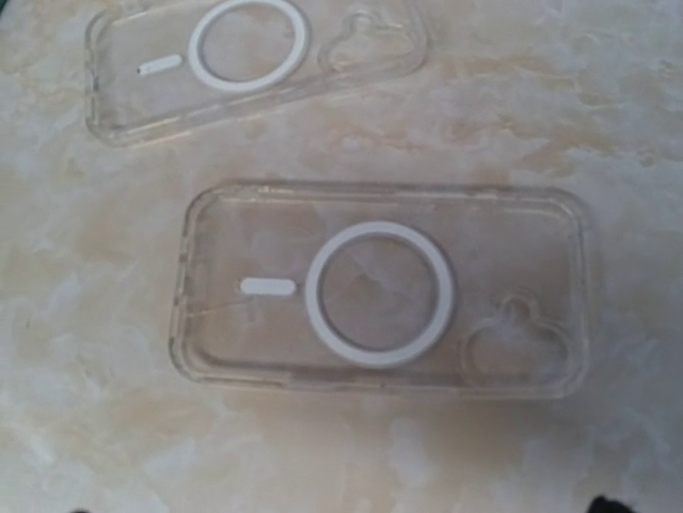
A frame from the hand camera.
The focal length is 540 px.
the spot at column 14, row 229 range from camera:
22.2 cm
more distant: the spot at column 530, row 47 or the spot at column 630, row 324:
the spot at column 530, row 47
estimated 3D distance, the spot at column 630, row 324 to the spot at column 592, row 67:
11.4 cm
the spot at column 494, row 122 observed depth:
21.8 cm
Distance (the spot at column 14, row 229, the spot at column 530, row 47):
24.5 cm
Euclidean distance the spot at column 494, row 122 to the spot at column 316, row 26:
9.1 cm
